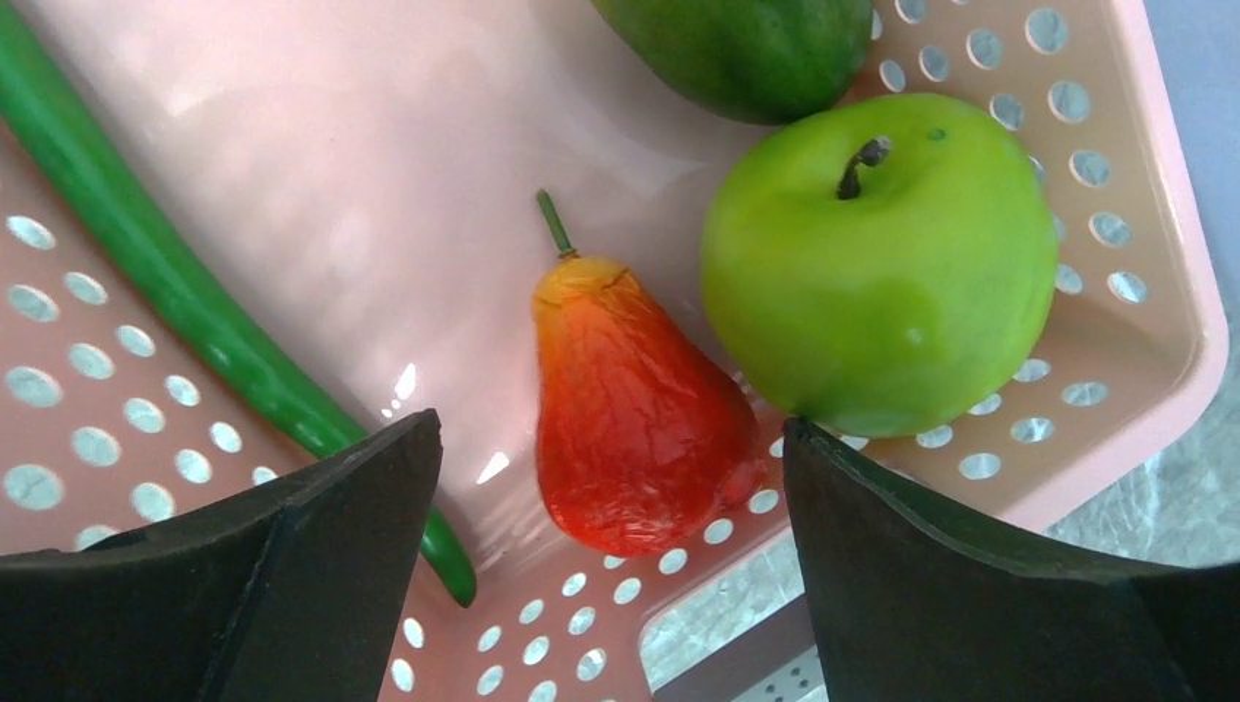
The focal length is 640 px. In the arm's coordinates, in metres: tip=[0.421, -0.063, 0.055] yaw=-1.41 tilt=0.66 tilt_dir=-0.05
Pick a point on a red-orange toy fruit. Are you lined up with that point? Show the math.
Red-orange toy fruit: at (648, 459)
Spot straight below the gripper: (607, 427)
Offset right in the image: about 0.008 m
Offset up in the image: about -0.005 m
Image right, in the arm's axes = (cos(yaw), sin(yaw)) = (cos(-1.41), sin(-1.41)) = (0.160, -0.987)
Image up, in the arm's axes = (-sin(yaw), cos(yaw)) = (0.987, 0.160)
Move = offset right * image right + offset up * image up = 0.008 * (0.160, -0.987) + (-0.005) * (0.987, 0.160) = (-0.004, -0.009) m
Goal = tip + move = (0.421, -0.063) + (-0.004, -0.009) = (0.417, -0.072) m
Distance to move = sqrt((-0.004)^2 + (-0.009)^2) = 0.010 m
Lined up (within 0.02 m)? 0.010 < 0.02, so yes
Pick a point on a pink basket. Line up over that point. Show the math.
Pink basket: at (347, 132)
Spot straight below the gripper: (607, 427)
Offset right in the image: about -0.064 m
Offset up in the image: about 0.070 m
Image right, in the arm's axes = (cos(yaw), sin(yaw)) = (cos(-1.41), sin(-1.41)) = (0.160, -0.987)
Image up, in the arm's axes = (-sin(yaw), cos(yaw)) = (0.987, 0.160)
Move = offset right * image right + offset up * image up = -0.064 * (0.160, -0.987) + 0.070 * (0.987, 0.160) = (0.059, 0.074) m
Goal = tip + move = (0.421, -0.063) + (0.059, 0.074) = (0.480, 0.011) m
Distance to move = sqrt(0.059^2 + 0.074^2) = 0.095 m
Lined up already (within 0.02 m)? 0.095 >= 0.02, so no
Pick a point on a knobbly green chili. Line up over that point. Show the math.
Knobbly green chili: at (48, 117)
Spot straight below the gripper: (607, 427)
Offset right in the image: about -0.121 m
Offset up in the image: about 0.070 m
Image right, in the arm's axes = (cos(yaw), sin(yaw)) = (cos(-1.41), sin(-1.41)) = (0.160, -0.987)
Image up, in the arm's axes = (-sin(yaw), cos(yaw)) = (0.987, 0.160)
Move = offset right * image right + offset up * image up = -0.121 * (0.160, -0.987) + 0.070 * (0.987, 0.160) = (0.050, 0.131) m
Goal = tip + move = (0.421, -0.063) + (0.050, 0.131) = (0.471, 0.068) m
Distance to move = sqrt(0.050^2 + 0.131^2) = 0.140 m
Lined up already (within 0.02 m)? 0.140 >= 0.02, so no
